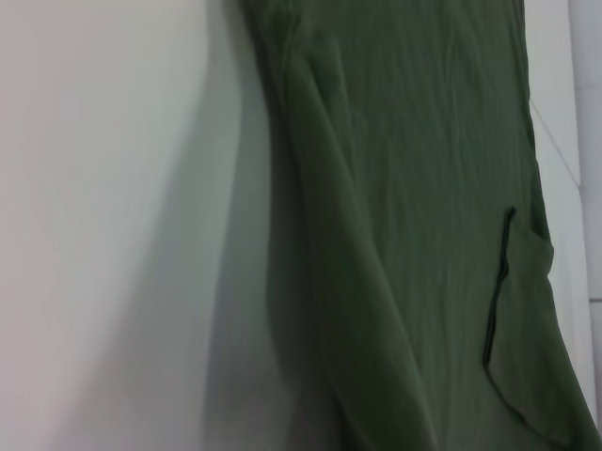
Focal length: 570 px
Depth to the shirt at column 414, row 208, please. 365 millimeters
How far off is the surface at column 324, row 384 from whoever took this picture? 265 millimeters
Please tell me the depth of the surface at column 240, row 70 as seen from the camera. 234 millimeters
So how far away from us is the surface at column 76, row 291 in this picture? 164 millimeters
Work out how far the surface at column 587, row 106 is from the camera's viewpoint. 1000 millimeters
